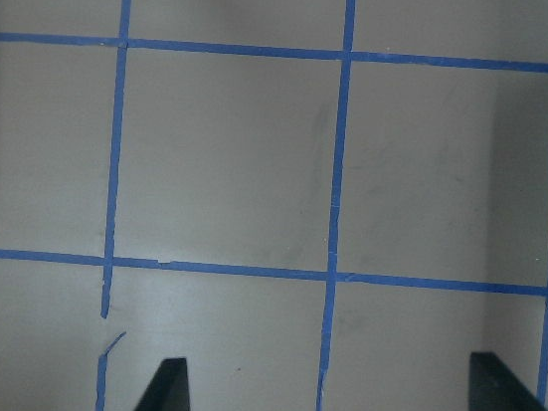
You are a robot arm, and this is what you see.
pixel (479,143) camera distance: 48.5 centimeters.
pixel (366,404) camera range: 50.9 centimeters.
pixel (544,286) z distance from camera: 48.8 centimeters.
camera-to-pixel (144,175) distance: 51.3 centimeters.
